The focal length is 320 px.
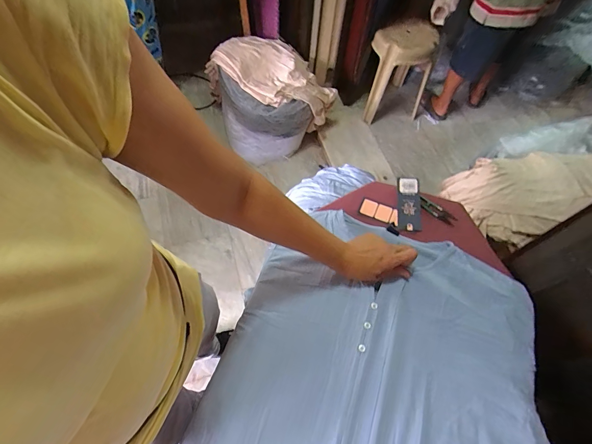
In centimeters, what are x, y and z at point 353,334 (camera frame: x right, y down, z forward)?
(9.3, 18.3, 52.2)

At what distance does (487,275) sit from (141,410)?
1.833 feet

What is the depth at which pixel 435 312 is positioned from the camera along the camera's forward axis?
53.4cm

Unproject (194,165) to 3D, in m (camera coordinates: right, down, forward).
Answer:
(-0.099, -0.055, 0.311)

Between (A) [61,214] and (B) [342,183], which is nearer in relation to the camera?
(A) [61,214]

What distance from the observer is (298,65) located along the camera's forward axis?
1.552m

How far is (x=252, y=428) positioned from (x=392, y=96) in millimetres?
1992

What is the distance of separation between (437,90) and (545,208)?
1.226m

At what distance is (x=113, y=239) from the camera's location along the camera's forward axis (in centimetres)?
23.4

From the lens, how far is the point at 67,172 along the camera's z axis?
21.2 centimetres

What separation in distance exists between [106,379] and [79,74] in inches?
9.20

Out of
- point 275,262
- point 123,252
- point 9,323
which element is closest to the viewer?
point 9,323

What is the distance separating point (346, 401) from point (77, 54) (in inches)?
20.14

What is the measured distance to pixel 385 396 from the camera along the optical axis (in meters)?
0.480

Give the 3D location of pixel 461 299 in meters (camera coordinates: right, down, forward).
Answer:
(0.280, 0.131, 0.542)

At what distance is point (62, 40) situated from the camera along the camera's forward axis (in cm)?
18.7

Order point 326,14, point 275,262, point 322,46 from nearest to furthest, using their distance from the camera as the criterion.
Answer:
point 275,262
point 326,14
point 322,46

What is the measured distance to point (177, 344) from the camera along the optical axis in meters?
0.398

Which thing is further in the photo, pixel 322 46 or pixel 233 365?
pixel 322 46

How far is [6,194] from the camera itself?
7.10 inches

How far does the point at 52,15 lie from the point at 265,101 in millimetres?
1344

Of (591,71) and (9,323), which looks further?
(591,71)

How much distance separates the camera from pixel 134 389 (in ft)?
1.036
